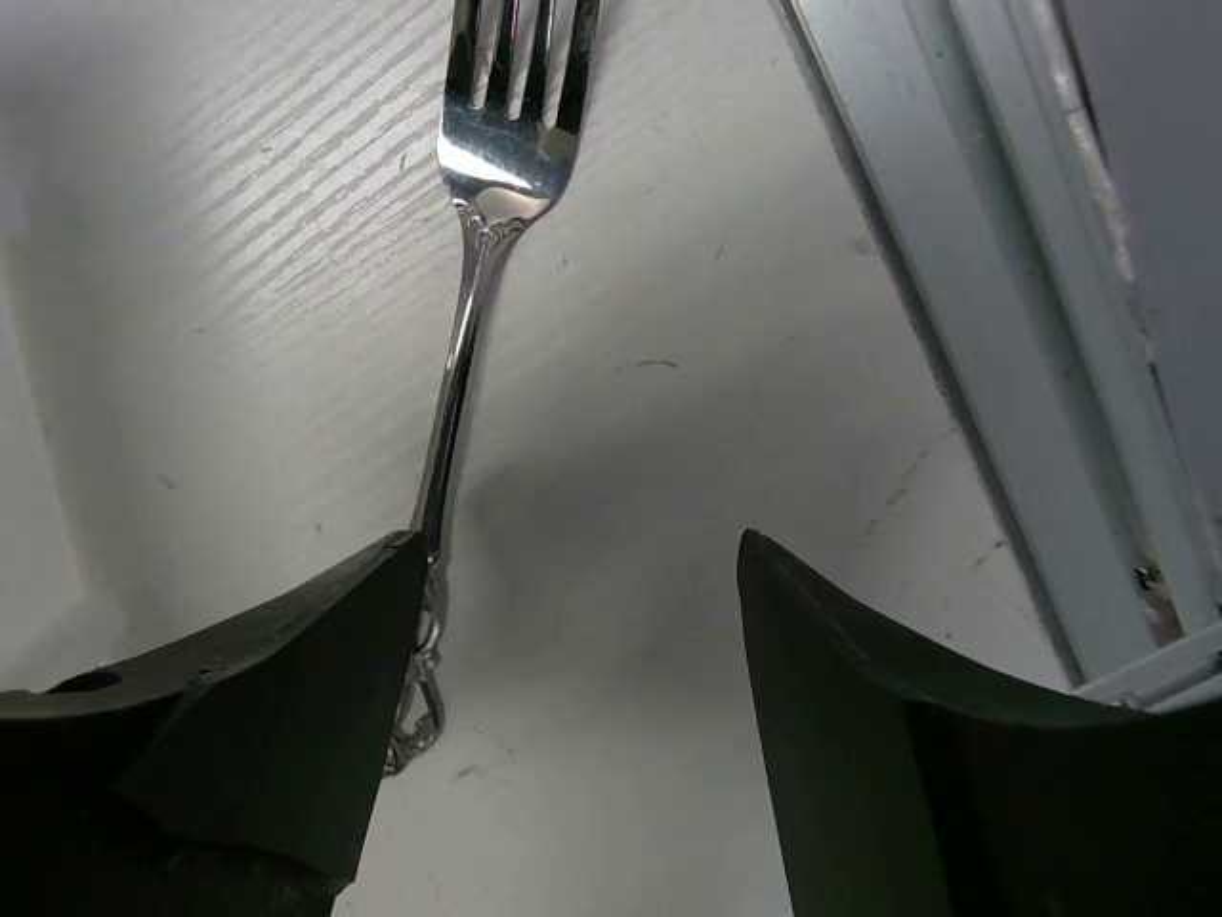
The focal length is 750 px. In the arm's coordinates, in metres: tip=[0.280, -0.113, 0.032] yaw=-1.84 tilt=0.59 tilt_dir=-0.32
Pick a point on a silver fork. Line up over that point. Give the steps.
Silver fork: at (506, 167)
Spot straight below the gripper: (581, 512)
Error right in the image ≈ -0.015 m
Error up in the image ≈ 0.073 m
Image right, in the arm's axes = (cos(yaw), sin(yaw)) = (cos(-1.84), sin(-1.84)) = (-0.266, -0.964)
Image up, in the arm's axes = (-sin(yaw), cos(yaw)) = (0.964, -0.266)
Move = error right * image right + error up * image up = -0.015 * (-0.266, -0.964) + 0.073 * (0.964, -0.266) = (0.074, -0.005) m
Target = tip + move = (0.280, -0.113) + (0.074, -0.005) = (0.354, -0.118) m
Length of the move = sqrt(0.074^2 + (-0.005)^2) = 0.074 m
Lined up already (within 0.02 m)? 0.074 >= 0.02, so no
